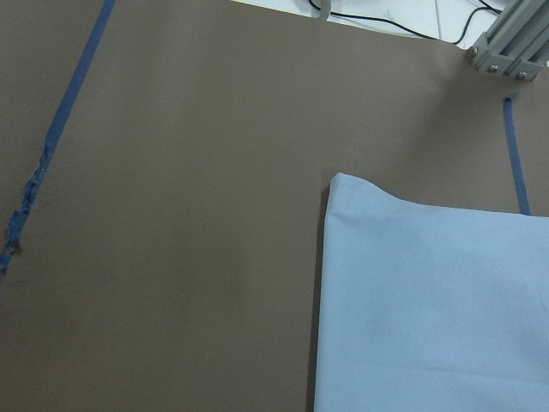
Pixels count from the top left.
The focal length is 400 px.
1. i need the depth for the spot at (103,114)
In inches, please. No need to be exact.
13 inches.
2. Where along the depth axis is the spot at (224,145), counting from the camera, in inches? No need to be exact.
13 inches.
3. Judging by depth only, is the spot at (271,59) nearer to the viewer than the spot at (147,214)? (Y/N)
N.
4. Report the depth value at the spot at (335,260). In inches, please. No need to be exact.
12 inches.
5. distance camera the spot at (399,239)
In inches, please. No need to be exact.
13 inches.
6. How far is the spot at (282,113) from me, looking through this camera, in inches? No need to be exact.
14 inches.
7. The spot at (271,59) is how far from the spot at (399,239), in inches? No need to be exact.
8 inches.
